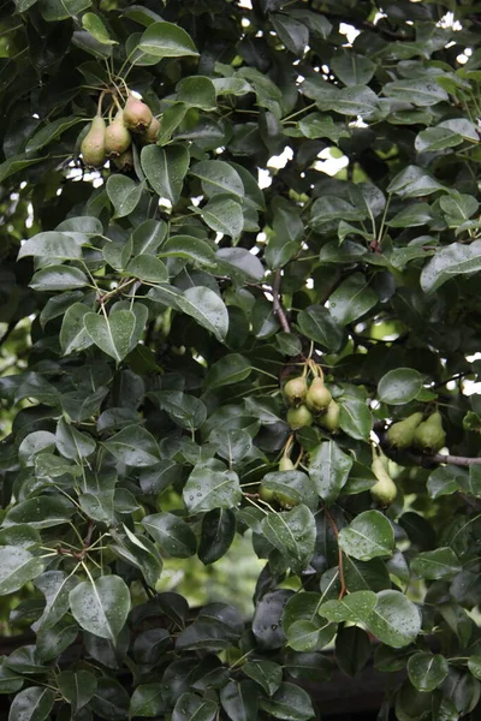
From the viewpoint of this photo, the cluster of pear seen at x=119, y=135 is 4 feet away.
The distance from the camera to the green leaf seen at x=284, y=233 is 5 feet.
